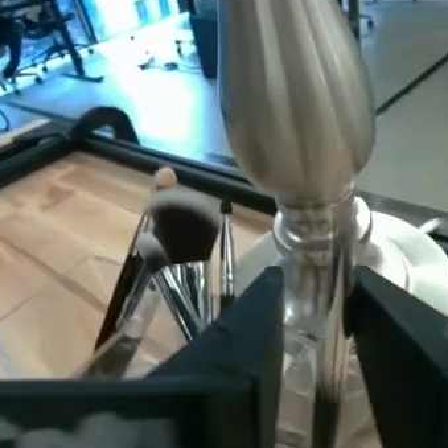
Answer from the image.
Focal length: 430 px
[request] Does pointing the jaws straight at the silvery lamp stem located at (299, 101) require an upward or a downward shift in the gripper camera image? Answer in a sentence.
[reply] Aiming the end effector at the silvery lamp stem located at (299, 101) requires, in the camera image, a move up.
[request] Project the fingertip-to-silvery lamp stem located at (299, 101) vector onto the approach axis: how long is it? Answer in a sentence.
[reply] Along where the gripper points, the separation between its tips and the silvery lamp stem located at (299, 101) is 5.5 cm.
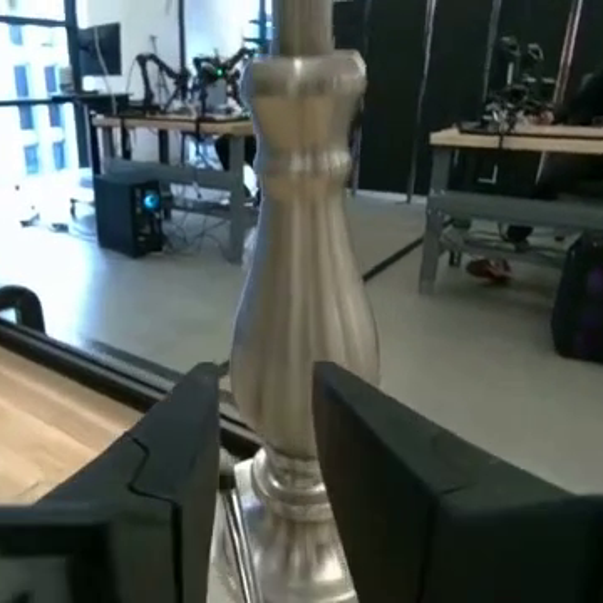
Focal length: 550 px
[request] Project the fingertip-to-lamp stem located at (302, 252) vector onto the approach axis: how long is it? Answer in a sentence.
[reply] Along where the gripper points, the separation between its tips and the lamp stem is 8.7 cm.
